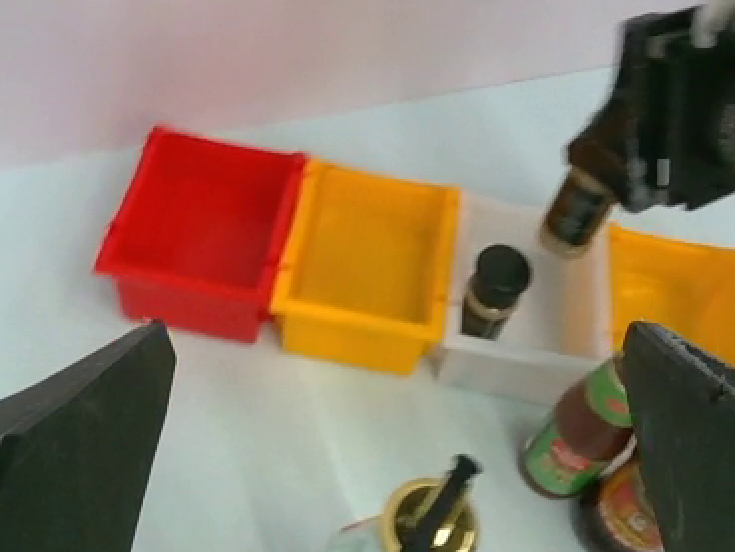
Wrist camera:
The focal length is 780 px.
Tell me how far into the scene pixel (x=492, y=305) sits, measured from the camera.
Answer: 545 millimeters or so.
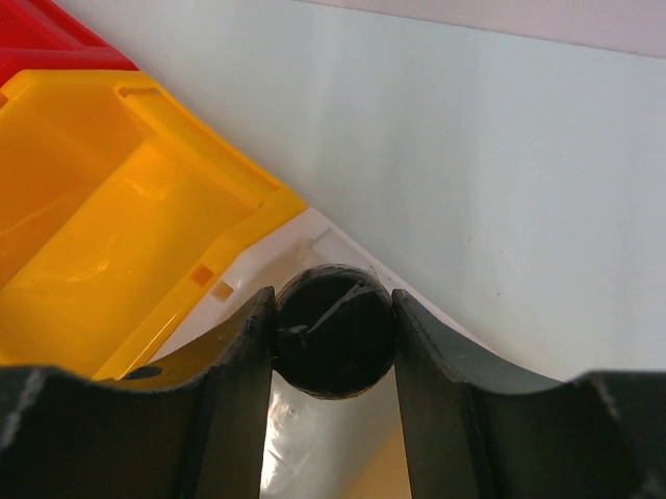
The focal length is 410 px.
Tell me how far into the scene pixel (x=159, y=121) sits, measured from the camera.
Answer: 200 millimeters or so.
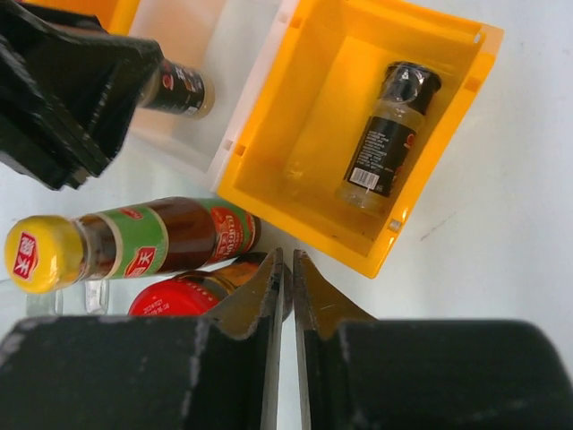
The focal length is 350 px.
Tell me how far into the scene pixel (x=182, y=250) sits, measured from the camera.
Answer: 207 millimeters or so.
